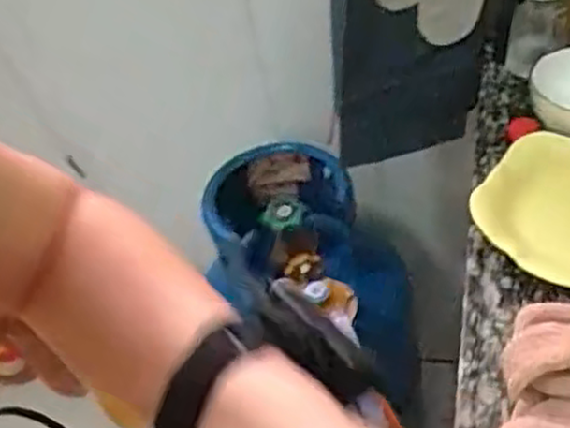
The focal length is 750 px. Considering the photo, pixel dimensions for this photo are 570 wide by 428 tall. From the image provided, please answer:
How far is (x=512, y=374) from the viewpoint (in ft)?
1.714

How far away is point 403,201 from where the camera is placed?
1193 millimetres

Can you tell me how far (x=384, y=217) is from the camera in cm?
122.2

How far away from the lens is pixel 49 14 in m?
1.105

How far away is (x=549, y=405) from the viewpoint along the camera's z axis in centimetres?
52.0

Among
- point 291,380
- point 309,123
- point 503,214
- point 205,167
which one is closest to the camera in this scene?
point 291,380

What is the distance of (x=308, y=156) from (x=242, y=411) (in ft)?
2.451

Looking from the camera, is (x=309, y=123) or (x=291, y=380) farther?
(x=309, y=123)

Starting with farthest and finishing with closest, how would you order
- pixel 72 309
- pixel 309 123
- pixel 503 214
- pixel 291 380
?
pixel 309 123 > pixel 503 214 > pixel 72 309 > pixel 291 380

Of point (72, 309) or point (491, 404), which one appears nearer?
point (72, 309)

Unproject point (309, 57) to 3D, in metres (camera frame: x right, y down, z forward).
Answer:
(0.034, -0.202, 0.987)

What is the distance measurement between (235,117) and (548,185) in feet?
1.725

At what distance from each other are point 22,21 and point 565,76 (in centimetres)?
74.3

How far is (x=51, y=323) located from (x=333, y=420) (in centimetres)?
15.3

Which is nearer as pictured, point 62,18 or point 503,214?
point 503,214

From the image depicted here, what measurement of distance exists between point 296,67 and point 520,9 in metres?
0.312

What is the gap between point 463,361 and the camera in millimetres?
625

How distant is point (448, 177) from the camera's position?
3.724ft

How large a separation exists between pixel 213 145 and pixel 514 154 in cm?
52.4

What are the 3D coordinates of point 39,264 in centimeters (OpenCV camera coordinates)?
(-10.9, 2.4, 36.4)

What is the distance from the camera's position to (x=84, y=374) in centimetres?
37.1

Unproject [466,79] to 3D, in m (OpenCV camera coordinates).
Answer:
(0.224, -0.167, 0.908)

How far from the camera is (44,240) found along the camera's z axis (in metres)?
0.358
